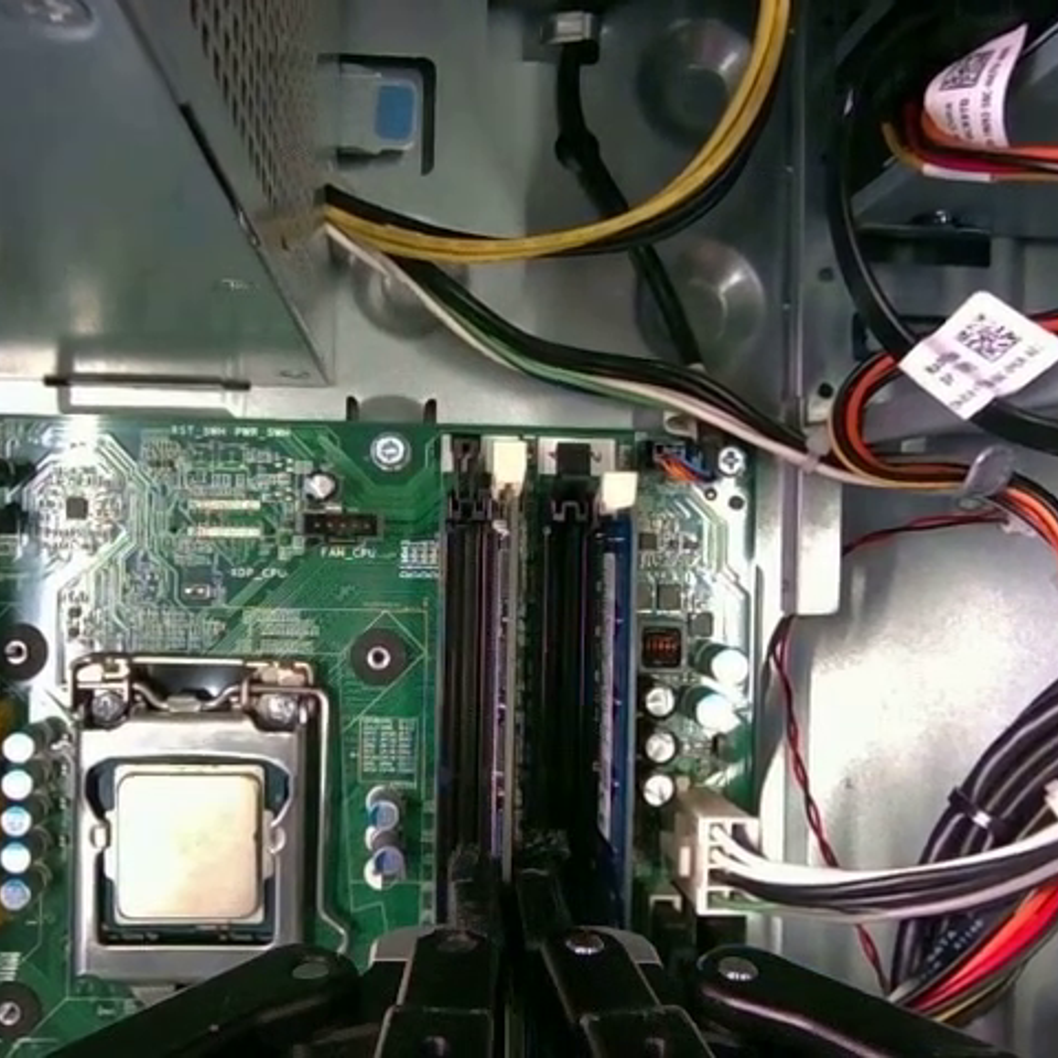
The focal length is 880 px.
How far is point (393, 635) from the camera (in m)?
0.185
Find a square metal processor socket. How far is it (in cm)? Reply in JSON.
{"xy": [190, 821], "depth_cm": 17.7}
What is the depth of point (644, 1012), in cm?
8.8
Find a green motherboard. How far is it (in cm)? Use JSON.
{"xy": [102, 706], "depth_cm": 17.9}
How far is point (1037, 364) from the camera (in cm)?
11.1
